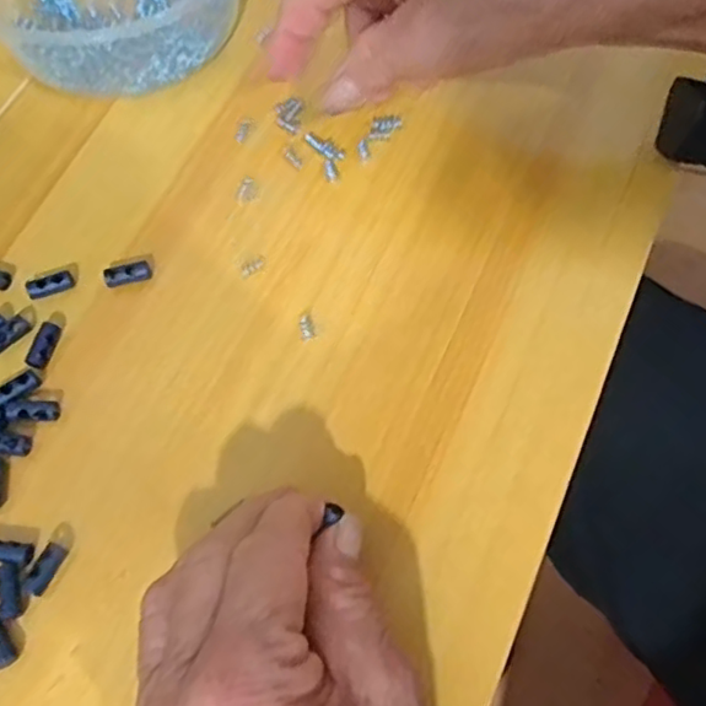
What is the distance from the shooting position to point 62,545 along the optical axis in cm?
25.4

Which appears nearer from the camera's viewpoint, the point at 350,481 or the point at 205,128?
the point at 350,481

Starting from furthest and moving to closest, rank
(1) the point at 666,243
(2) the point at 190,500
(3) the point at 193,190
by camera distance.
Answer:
(1) the point at 666,243
(3) the point at 193,190
(2) the point at 190,500

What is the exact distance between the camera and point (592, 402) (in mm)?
273

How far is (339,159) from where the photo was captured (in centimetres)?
32.1

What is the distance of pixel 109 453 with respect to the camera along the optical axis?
26.8cm

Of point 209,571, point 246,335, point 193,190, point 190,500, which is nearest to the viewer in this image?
point 209,571

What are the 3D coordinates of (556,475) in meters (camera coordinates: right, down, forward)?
(0.075, 0.045, 0.262)

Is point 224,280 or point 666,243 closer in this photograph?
point 224,280

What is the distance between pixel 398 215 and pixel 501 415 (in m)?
0.097

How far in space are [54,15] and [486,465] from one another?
0.969 ft

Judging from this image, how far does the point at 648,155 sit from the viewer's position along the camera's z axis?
0.323 m

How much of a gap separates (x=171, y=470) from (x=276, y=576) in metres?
0.087

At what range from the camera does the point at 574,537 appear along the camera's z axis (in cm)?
35.5

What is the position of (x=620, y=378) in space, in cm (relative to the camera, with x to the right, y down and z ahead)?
(12.6, 1.2, 34.0)

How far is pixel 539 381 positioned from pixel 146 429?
152 mm

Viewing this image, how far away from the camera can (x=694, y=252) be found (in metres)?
0.853

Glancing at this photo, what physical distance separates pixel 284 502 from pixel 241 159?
0.555 feet

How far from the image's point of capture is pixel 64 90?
0.335 m

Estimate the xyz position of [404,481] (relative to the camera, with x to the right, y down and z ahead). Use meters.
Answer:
(0.019, 0.047, 0.263)

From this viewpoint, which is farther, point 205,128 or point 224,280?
point 205,128

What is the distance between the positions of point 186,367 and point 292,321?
0.046 metres

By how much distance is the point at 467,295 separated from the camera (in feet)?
0.962
